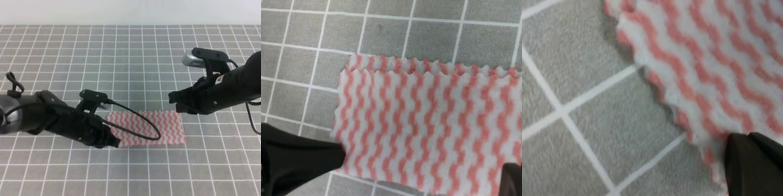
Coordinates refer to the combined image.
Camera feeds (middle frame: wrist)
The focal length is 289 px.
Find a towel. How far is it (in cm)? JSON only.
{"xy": [449, 129], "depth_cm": 24.4}
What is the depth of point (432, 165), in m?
0.246
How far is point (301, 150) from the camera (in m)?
0.227
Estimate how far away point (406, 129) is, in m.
0.257
